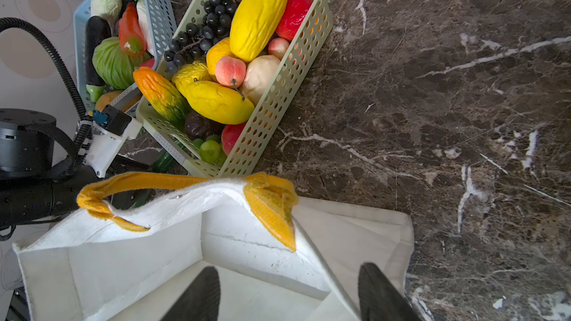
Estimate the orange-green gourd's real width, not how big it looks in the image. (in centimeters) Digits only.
4.5
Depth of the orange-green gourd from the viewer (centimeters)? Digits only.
37.0
